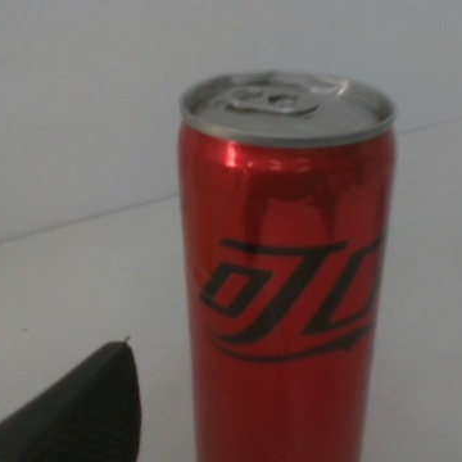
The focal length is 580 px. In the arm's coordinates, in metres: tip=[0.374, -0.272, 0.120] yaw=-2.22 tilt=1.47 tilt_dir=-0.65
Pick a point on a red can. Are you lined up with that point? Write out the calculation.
Red can: at (286, 136)
Spot straight below the gripper: below the image
Gap right in the image: about -0.007 m
Gap up in the image: about 0.045 m
Image right, in the arm's axes = (cos(yaw), sin(yaw)) = (cos(-2.22), sin(-2.22)) = (-0.605, -0.797)
Image up, in the arm's axes = (-sin(yaw), cos(yaw)) = (0.797, -0.605)
Move = gap right * image right + gap up * image up = -0.007 * (-0.605, -0.797) + 0.045 * (0.797, -0.605) = (0.040, -0.022) m
Target = tip + move = (0.374, -0.272) + (0.040, -0.022) = (0.414, -0.294) m
Distance to move = sqrt(0.040^2 + (-0.022)^2) = 0.046 m
Lined up (within 0.02 m)? 0.046 >= 0.02, so no
